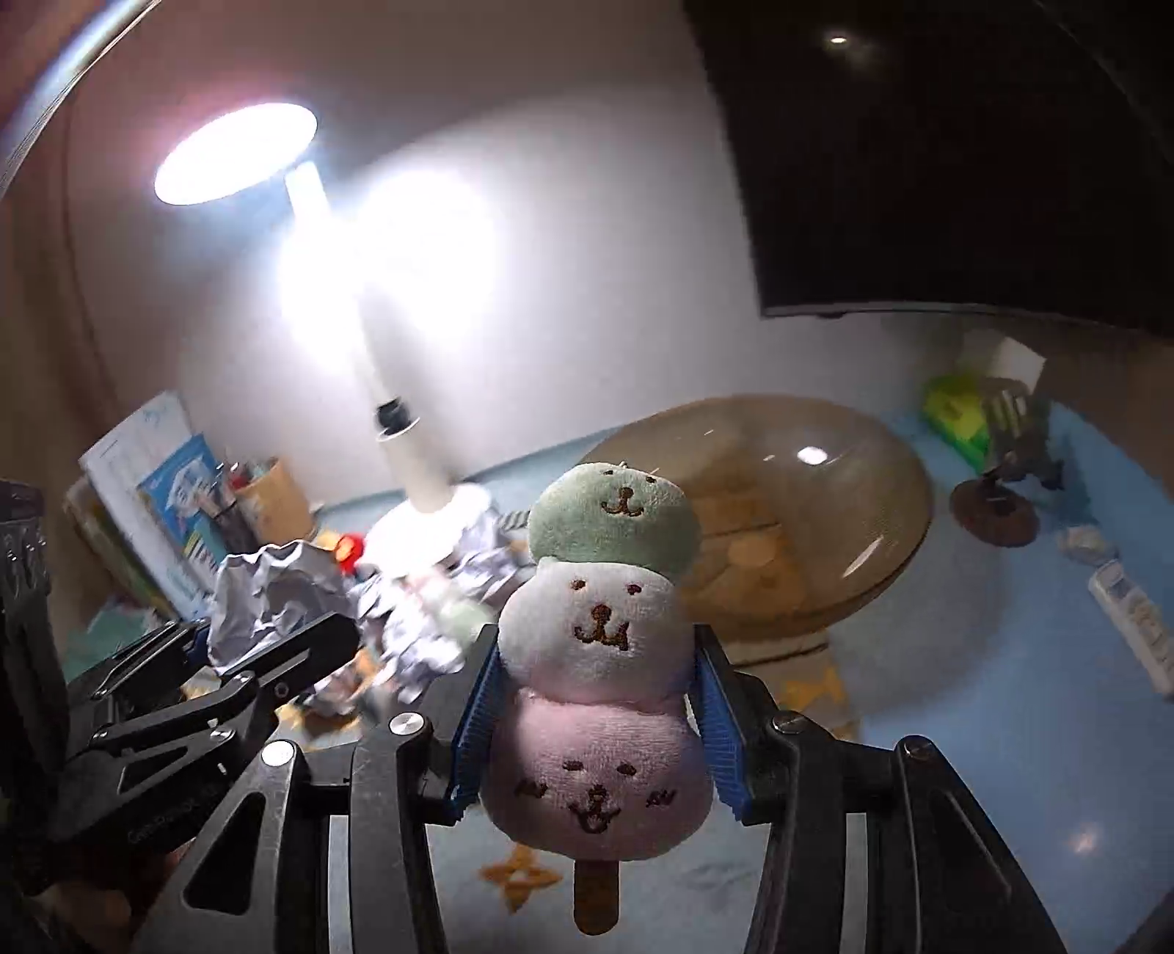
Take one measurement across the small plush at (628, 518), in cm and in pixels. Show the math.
Real size ≈ 4.8 cm
Edge pixels: (535, 504), (699, 530)
Apparent size = sqrt((699 - 535)^2 + (530 - 504)^2) = 166 px
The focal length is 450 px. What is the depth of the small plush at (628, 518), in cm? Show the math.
Distance from the camera = focal length * real size / apparent size = 450 * 4.8 / 166 = 13.0 cm
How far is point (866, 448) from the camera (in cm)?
29.7
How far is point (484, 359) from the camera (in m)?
0.458
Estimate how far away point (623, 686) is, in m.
0.097
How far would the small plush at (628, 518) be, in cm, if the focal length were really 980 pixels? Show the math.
Distance from the camera = focal length * real size / apparent size = 980 * 4.8 / 166 = 28.3 cm
